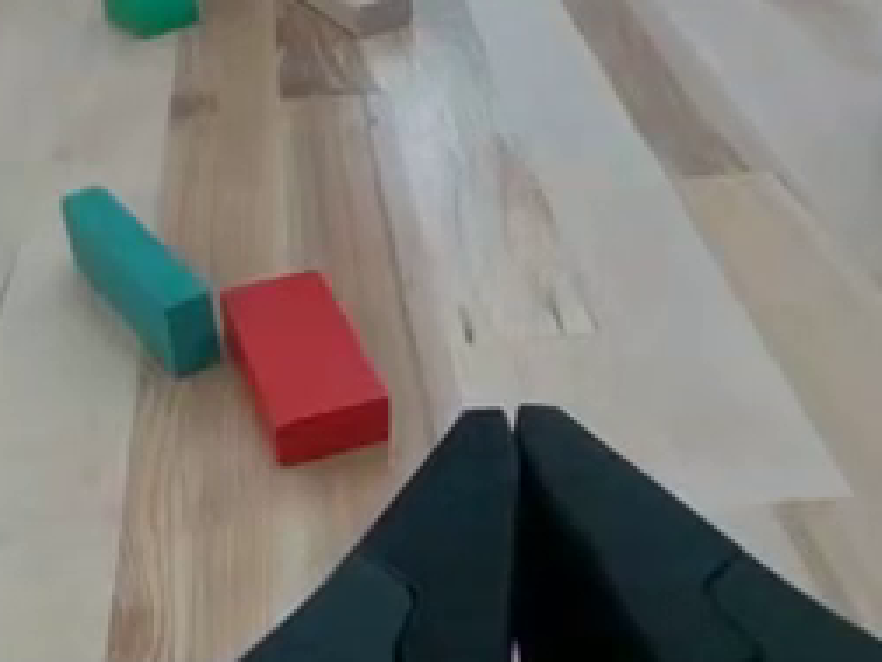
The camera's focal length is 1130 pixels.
Horizontally speaking, is the small green block near 152,8 between the red block near 292,341 and the left edge of the image?
=> yes
If a lamp at the camera lit two equally pale objects, which would get less light, the small green block near 152,8 or the red block near 292,341?
=> the small green block
For an observer way out past the red block near 292,341 and the small green block near 152,8, facing the camera, which would be the background object, the small green block near 152,8 or the red block near 292,341?
=> the red block
